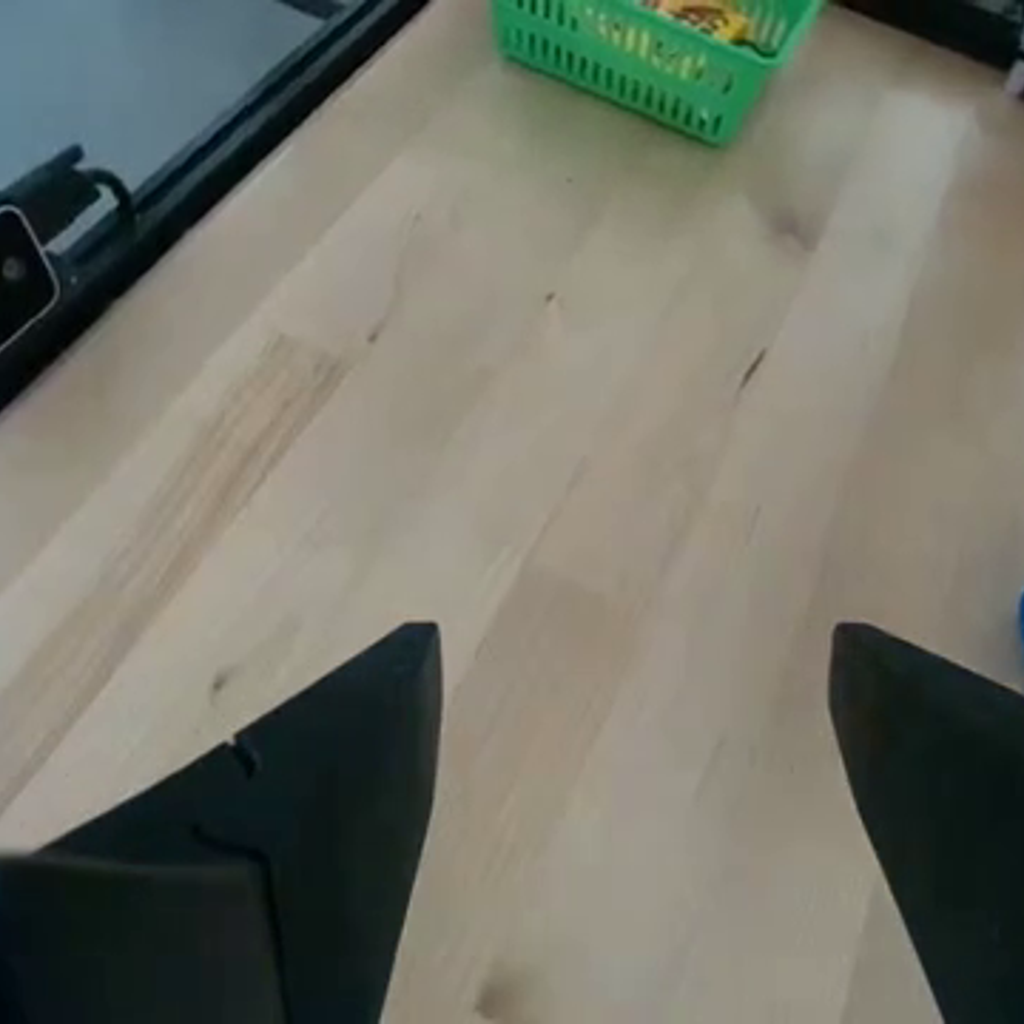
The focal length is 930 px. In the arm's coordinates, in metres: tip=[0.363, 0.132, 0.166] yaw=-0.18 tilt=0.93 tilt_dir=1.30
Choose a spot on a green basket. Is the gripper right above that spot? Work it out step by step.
Green basket: at (612, 46)
Spot straight below the gripper: (520, 910)
Error right in the picture ~ 0.028 m
Error up in the picture ~ 0.367 m
Picture right, in the arm's axes = (cos(yaw), sin(yaw)) = (cos(-0.18), sin(-0.18)) = (0.984, -0.179)
Picture up, in the arm's axes = (-sin(yaw), cos(yaw)) = (0.179, 0.984)
Move = error right * picture right + error up * picture up = 0.028 * (0.984, -0.179) + 0.367 * (0.179, 0.984) = (0.093, 0.356) m
Target = tip + move = (0.363, 0.132) + (0.093, 0.356) = (0.456, 0.488) m
Length of the move = sqrt(0.093**2 + 0.356**2) = 0.368 m
Lined up (within 0.02 m)? 0.368 >= 0.02, so no
